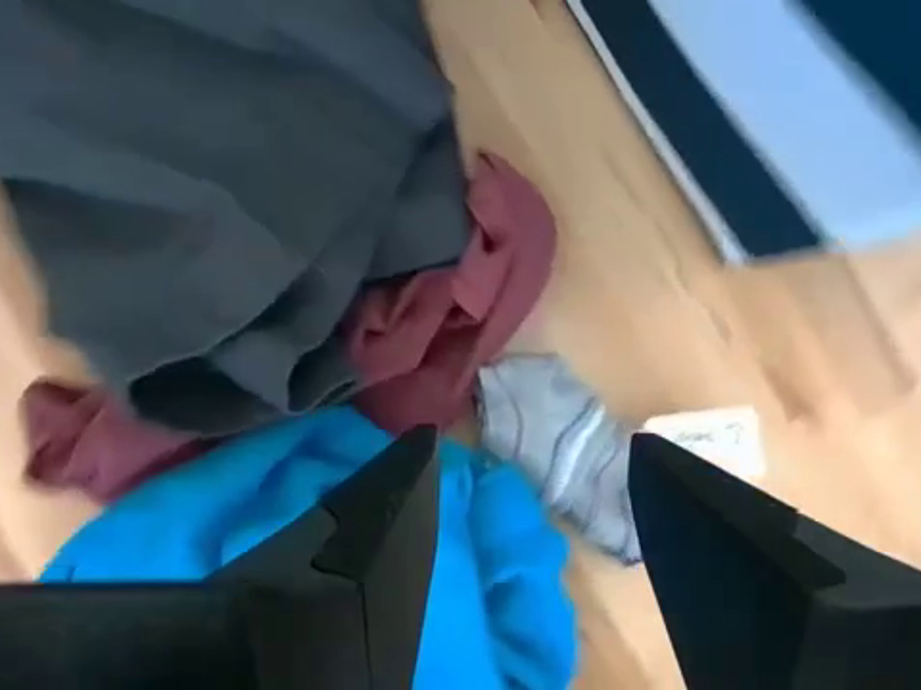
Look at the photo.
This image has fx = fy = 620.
**Question:** For the next grasp on the maroon garment located at column 436, row 322, shift left or shift right?
**Answer:** From what I can see, left.

**Question:** Moving forward 4.1 in along where it's aimed, does the hand stay short of the blue-grey cloth located at column 551, row 430? Answer yes or no.
**Answer:** Yes.

**Question:** side-to-side offset of the white tag from fingertips
Use inches.
**Answer:** I'd say 3.9 in to the right.

**Question:** Ignoring left-right and up-down, how far ahead of the fingers along the gripper's axis is the bright blue garment located at column 212, row 506 (inches)?
**Answer:** 4.0 in along the approach axis.

**Question:** The white tag: still ahead of the fingertips after they advance 10 in in the direction they face? Answer yes or no.
**Answer:** No.

